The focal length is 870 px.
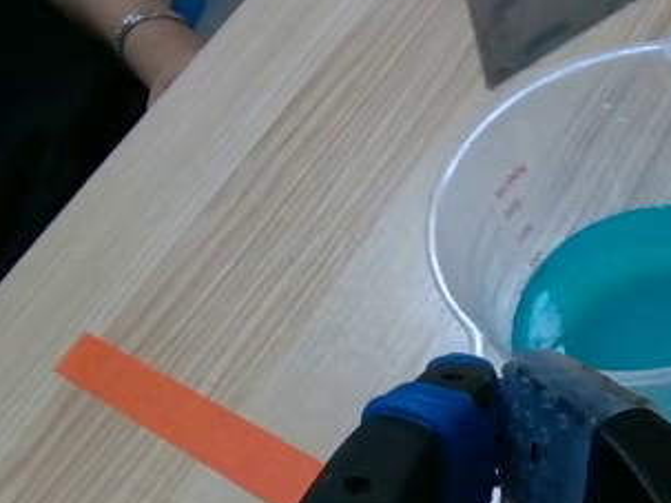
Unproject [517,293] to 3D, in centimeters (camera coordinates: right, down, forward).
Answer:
(5.0, 1.2, 23.9)

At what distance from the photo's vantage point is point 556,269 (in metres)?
0.246

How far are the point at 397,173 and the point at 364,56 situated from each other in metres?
0.075

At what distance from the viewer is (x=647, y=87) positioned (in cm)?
21.5

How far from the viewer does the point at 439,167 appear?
1.101ft

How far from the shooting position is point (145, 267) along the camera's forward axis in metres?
0.367

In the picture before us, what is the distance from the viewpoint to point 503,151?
22.2 centimetres

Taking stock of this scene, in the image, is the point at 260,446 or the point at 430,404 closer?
the point at 430,404

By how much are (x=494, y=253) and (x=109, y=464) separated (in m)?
0.165

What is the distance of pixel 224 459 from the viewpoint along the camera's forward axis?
0.293 m

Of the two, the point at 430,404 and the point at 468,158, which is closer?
the point at 430,404

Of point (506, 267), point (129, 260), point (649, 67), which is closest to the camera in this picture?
point (649, 67)

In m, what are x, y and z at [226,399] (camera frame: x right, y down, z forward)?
(-0.038, 0.052, 0.308)

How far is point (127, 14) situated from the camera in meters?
0.682

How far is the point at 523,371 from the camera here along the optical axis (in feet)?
0.378

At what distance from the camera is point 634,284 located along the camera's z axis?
9.58 inches

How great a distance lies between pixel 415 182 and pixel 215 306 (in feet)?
0.292

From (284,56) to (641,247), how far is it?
0.220 metres

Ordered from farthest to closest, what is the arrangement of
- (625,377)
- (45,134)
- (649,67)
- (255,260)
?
(45,134) > (255,260) > (649,67) > (625,377)

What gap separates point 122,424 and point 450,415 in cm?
23.8

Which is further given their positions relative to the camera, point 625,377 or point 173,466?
point 173,466

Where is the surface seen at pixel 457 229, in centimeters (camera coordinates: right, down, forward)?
(2.9, -0.5, 21.1)

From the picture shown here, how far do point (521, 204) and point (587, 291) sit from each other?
0.114ft
